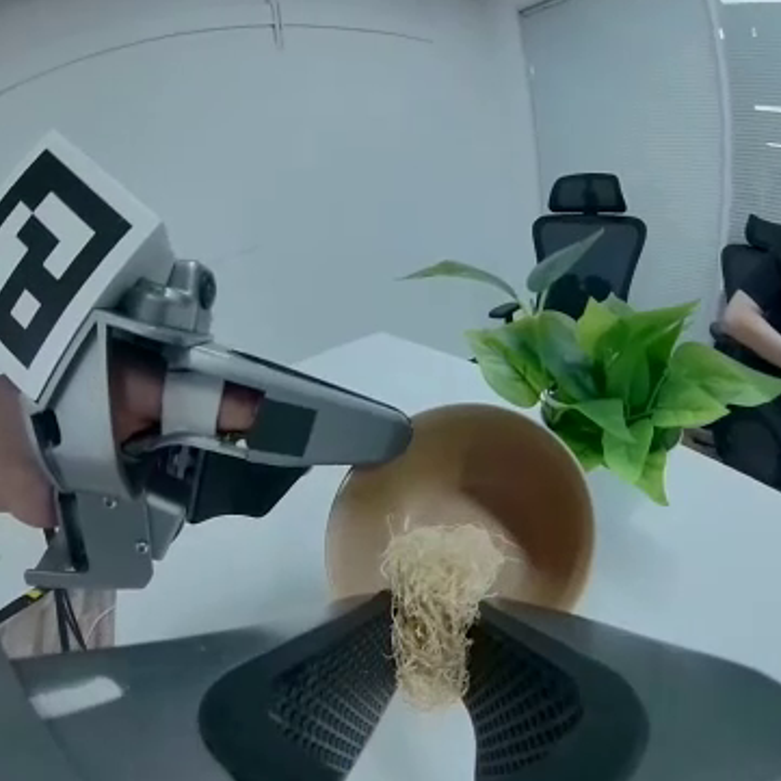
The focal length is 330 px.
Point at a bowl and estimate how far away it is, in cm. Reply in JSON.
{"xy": [496, 483], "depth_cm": 17.2}
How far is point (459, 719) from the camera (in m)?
0.160
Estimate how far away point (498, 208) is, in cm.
175.6
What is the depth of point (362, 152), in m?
1.261
